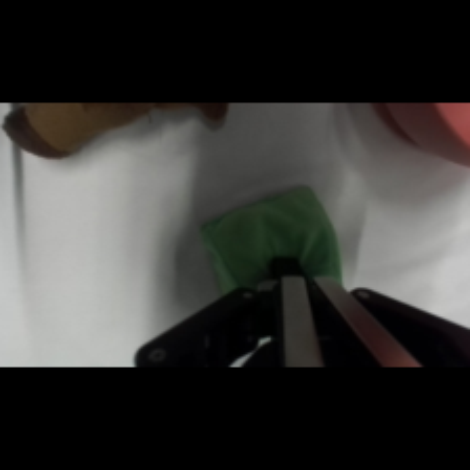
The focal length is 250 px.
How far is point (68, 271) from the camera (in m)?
0.168
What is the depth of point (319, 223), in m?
0.162
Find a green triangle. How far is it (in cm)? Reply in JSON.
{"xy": [273, 238], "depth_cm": 15.6}
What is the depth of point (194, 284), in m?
0.182
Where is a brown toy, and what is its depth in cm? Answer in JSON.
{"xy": [74, 124], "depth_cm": 12.5}
